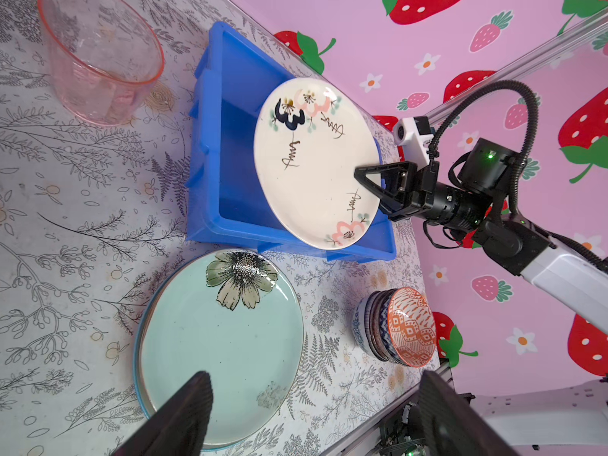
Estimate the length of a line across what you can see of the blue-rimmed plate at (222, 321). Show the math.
Real size ≈ 19.9 cm
Opposite edges: (149, 304), (291, 386)
Apparent size = √((291 - 149)² + (386 - 304)²) = 164 px
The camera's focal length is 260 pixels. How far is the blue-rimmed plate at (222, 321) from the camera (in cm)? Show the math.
Depth = focal length × real size / apparent size = 260 × 19.9 / 164 = 31.5 cm
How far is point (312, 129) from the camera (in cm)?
32.9
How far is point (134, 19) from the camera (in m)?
0.242
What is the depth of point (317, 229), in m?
0.326
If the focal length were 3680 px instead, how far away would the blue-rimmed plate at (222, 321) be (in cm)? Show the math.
Depth = focal length × real size / apparent size = 3680 × 19.9 / 164 = 446.5 cm
